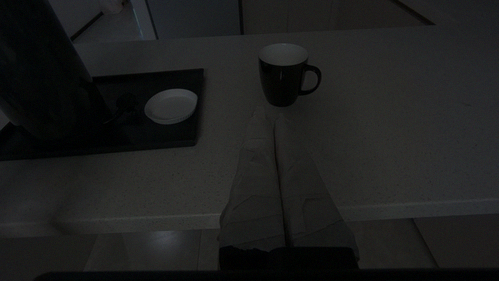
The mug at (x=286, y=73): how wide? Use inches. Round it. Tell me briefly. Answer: Just about 4 in.
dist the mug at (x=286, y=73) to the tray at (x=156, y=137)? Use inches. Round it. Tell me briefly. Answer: Close to 10 in.
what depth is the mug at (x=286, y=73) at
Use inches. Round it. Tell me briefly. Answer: Depth: 17 in.
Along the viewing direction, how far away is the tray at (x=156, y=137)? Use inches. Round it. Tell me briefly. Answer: The tray at (x=156, y=137) sits about 17 in away.
